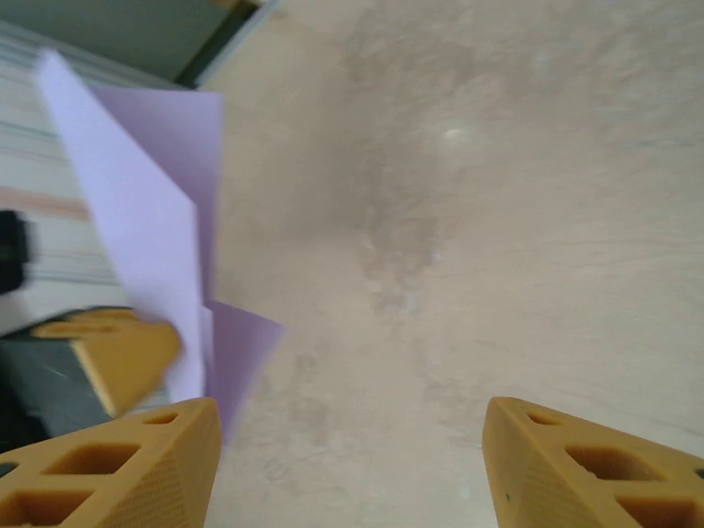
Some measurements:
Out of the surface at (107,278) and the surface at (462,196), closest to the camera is the surface at (462,196).
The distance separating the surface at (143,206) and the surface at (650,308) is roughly 24.1 cm.
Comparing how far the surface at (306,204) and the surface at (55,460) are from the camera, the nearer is the surface at (55,460).
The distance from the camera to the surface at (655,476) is 6.2 cm.
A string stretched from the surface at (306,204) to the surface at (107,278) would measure 45.5 cm.
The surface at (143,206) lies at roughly 18.0 cm from the camera.
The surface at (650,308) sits 21.2 cm from the camera.
